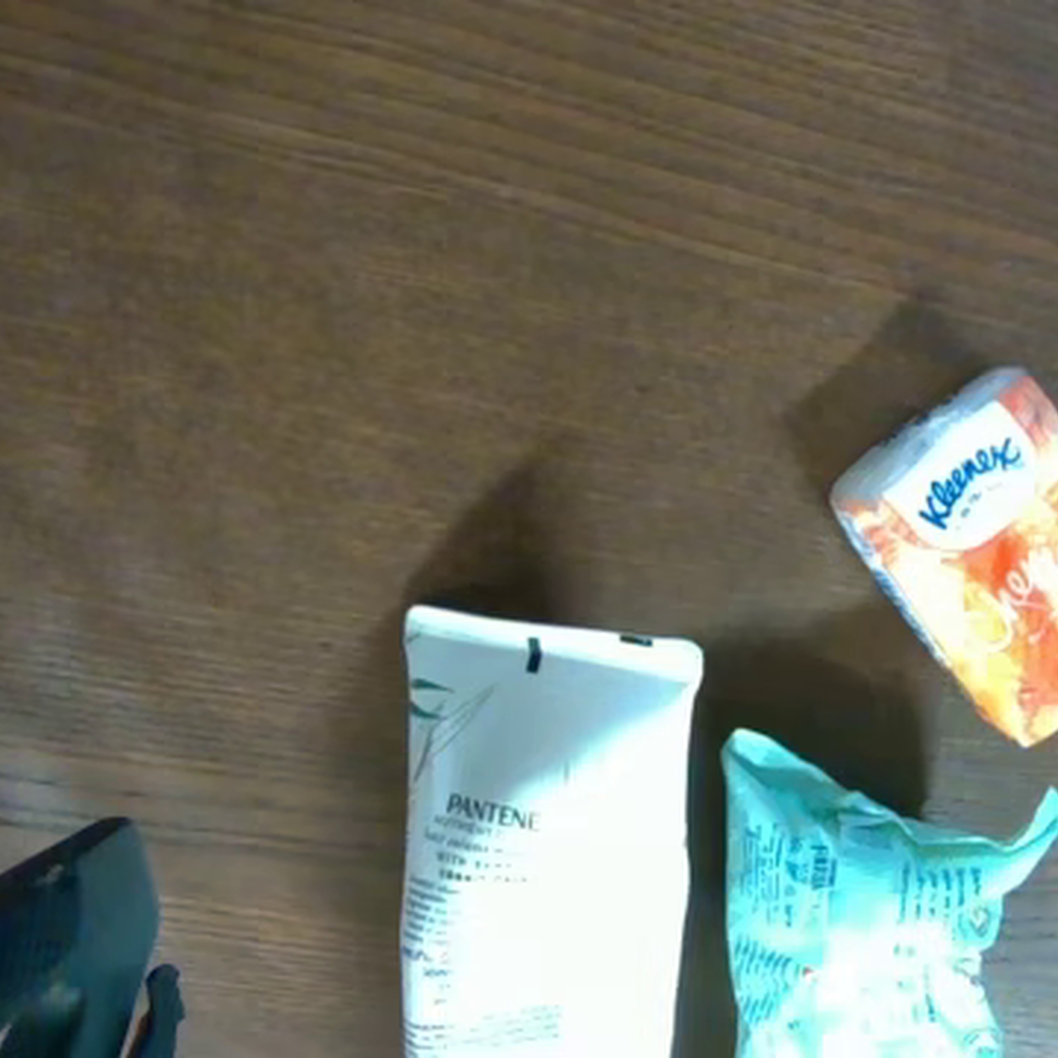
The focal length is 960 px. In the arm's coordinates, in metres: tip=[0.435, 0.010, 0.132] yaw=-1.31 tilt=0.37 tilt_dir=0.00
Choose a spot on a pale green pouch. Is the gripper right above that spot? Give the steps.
Pale green pouch: at (865, 891)
Where the gripper would land: (579, 637)
Offset right in the image ≈ 0.061 m
Offset up in the image ≈ -0.052 m
Image right, in the arm's axes = (cos(yaw), sin(yaw)) = (cos(-1.31), sin(-1.31)) = (0.258, -0.966)
Image up, in the arm's axes = (-sin(yaw), cos(yaw)) = (0.966, 0.258)
Move = offset right · image right + offset up · image up = 0.061 · (0.258, -0.966) + (-0.052) · (0.966, 0.258) = (-0.034, -0.072) m
Goal = tip + move = (0.435, 0.010) + (-0.034, -0.072) = (0.401, -0.062) m
Distance to move = √((-0.034)² + (-0.072)²) = 0.080 m
Lined up (within 0.02 m)? 0.080 ≥ 0.02, so no
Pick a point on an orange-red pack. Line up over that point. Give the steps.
Orange-red pack: at (997, 539)
Where the gripper would land: (579, 637)
Offset right in the image ≈ 0.094 m
Offset up in the image ≈ 0.023 m
Image right, in the arm's axes = (cos(yaw), sin(yaw)) = (cos(-1.31), sin(-1.31)) = (0.258, -0.966)
Image up, in the arm's axes = (-sin(yaw), cos(yaw)) = (0.966, 0.258)
Move = offset right · image right + offset up · image up = 0.094 · (0.258, -0.966) + 0.023 · (0.966, 0.258) = (0.046, -0.085) m
Goal = tip + move = (0.435, 0.010) + (0.046, -0.085) = (0.481, -0.075) m
Distance to move = √(0.046² + (-0.085)²) = 0.097 m
Lined up already (within 0.02 m)? 0.097 ≥ 0.02, so no
